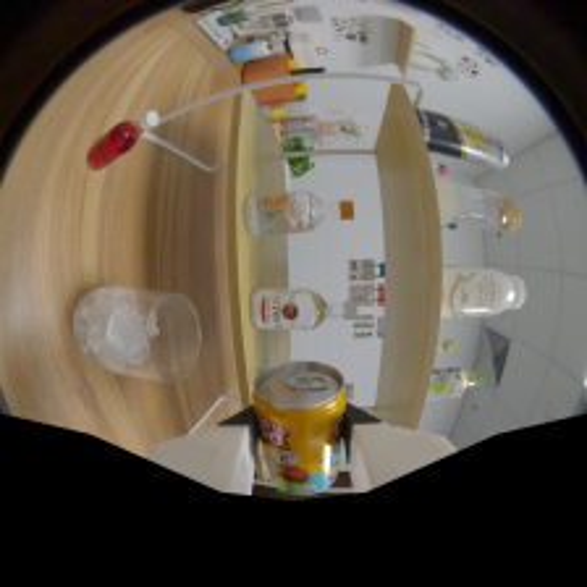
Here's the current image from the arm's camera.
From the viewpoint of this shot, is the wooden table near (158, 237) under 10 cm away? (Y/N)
N
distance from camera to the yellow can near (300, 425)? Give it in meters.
roughly 0.10 m
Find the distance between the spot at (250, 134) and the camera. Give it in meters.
roughly 0.19 m
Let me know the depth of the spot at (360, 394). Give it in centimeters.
roughly 208 cm
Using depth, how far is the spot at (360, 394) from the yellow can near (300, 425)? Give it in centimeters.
roughly 230 cm
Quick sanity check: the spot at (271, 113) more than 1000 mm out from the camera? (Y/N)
N
